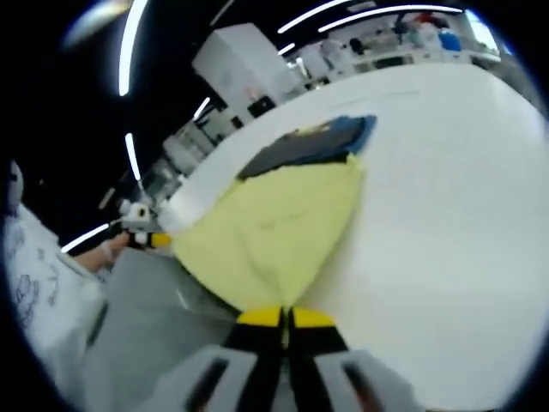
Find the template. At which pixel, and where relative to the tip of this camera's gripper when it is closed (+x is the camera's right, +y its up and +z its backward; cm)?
(309, 146), offset (4.3, 20.7, -21.2)

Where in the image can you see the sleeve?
(33, 274)

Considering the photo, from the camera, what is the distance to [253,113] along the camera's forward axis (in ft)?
8.188

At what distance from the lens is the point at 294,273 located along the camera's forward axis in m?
0.146

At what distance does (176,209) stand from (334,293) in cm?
98.4

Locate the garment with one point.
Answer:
(275, 224)

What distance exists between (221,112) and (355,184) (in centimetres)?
372.4

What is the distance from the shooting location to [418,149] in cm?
18.3

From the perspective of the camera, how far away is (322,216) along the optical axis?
18.1 centimetres

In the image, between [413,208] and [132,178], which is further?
[132,178]

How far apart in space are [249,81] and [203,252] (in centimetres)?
299.9

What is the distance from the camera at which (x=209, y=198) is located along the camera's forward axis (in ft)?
1.846

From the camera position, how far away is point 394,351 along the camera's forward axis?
0.085 metres

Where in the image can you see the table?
[445, 215]

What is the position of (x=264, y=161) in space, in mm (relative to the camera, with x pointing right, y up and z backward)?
(-42, 141, -409)

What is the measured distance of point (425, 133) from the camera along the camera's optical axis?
18.8 centimetres

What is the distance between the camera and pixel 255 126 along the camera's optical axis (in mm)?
1089

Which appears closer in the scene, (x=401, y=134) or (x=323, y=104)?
(x=401, y=134)

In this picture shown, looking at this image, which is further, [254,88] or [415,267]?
[254,88]

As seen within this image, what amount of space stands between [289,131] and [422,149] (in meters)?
0.443

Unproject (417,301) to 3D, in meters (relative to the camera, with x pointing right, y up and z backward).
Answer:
(0.102, -0.061, -0.098)
